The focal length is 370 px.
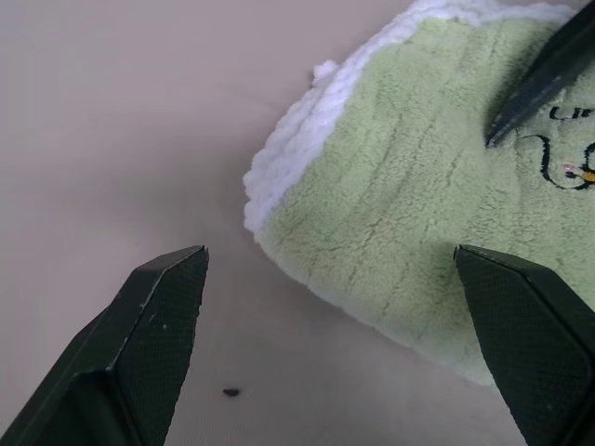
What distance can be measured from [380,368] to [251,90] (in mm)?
123

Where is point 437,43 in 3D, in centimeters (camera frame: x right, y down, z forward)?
(4.9, -6.3, 12.6)

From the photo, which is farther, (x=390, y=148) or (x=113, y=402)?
(x=390, y=148)

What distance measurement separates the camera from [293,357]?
11.0 centimetres

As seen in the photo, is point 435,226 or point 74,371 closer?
point 74,371

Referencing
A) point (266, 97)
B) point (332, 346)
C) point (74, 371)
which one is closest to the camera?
point (74, 371)

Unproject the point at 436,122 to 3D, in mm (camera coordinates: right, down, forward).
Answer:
(45, -33, 117)

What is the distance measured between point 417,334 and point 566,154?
79 mm

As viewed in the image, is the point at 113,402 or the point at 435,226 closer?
the point at 113,402

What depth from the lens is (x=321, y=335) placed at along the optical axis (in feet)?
0.369

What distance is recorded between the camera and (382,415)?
107 mm

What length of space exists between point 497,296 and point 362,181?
0.046m

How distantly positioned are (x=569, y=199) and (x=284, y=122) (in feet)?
0.298

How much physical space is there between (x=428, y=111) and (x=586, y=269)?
6.6cm

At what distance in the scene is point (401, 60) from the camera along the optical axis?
123 millimetres

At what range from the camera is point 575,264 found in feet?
0.338

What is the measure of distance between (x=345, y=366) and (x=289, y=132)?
2.89 inches

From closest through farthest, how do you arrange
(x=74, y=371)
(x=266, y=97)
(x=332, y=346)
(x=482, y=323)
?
(x=74, y=371)
(x=482, y=323)
(x=332, y=346)
(x=266, y=97)

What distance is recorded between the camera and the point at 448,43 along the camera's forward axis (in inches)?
4.96

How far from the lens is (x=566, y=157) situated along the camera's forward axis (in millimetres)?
118

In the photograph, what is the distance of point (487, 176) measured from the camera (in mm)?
112

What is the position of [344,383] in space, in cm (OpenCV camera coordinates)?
(1.4, 4.7, 10.9)

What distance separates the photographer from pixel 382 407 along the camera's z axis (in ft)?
0.353
